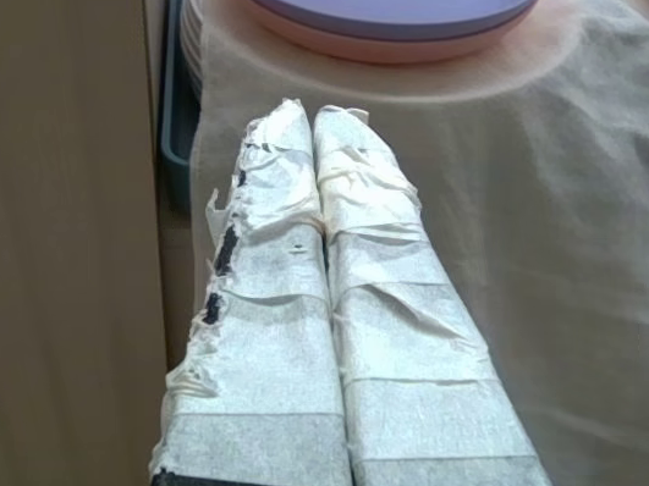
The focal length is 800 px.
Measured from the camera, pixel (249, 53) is 42.1cm away.
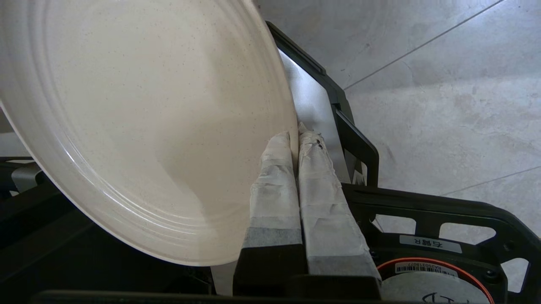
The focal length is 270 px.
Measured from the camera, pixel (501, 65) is 49.6cm away.
